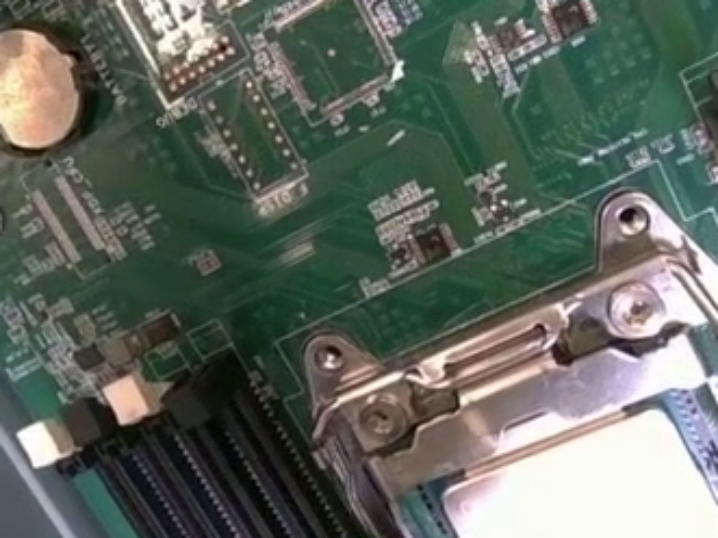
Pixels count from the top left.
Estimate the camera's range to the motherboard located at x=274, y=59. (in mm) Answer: 142
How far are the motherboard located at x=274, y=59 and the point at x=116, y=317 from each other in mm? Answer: 57
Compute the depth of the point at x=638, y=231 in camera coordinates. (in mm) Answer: 140
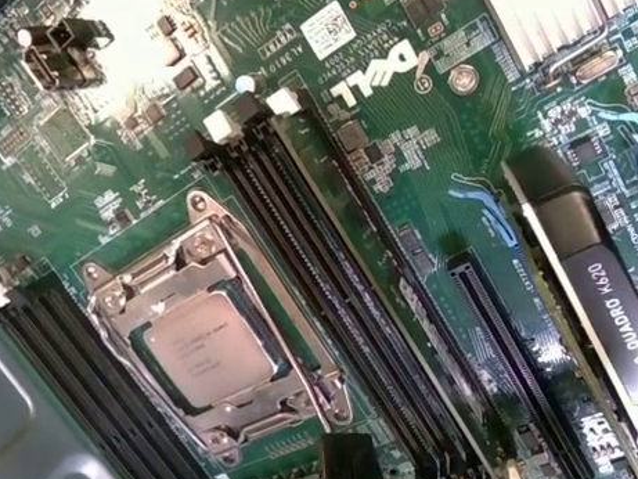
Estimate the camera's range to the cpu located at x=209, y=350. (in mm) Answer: 199
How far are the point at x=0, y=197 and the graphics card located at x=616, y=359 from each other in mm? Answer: 211
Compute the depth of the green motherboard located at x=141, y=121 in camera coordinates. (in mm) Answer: 185
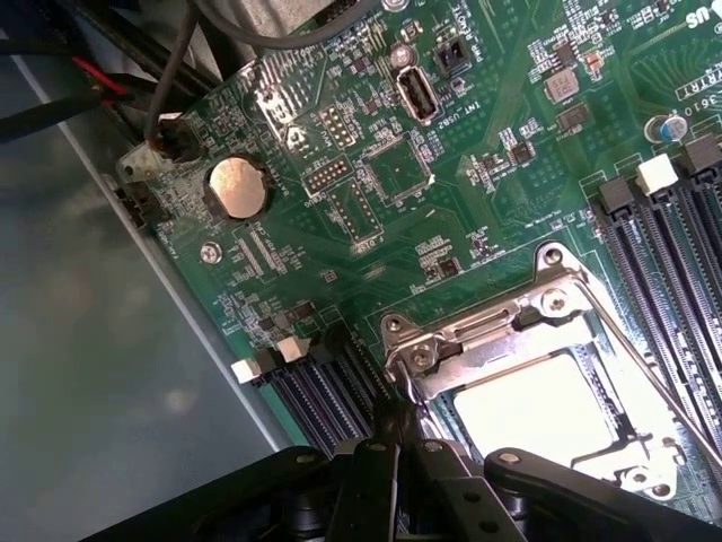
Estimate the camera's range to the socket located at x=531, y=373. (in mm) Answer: 143
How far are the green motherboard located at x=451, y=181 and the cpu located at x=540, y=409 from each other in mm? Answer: 80
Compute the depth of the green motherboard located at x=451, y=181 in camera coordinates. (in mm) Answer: 136
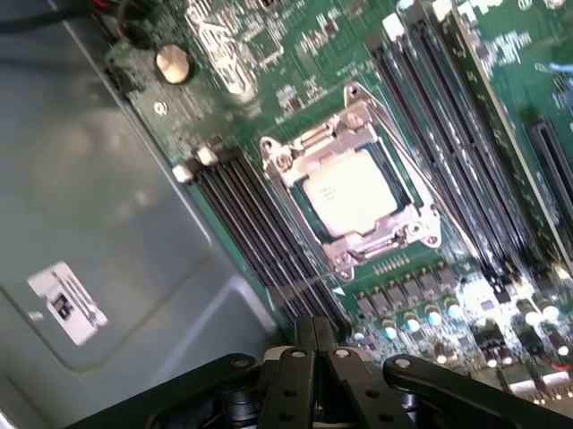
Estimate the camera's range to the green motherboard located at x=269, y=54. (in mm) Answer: 189
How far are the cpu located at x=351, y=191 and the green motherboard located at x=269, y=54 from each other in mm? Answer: 87
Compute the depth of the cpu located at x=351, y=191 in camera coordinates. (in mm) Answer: 197
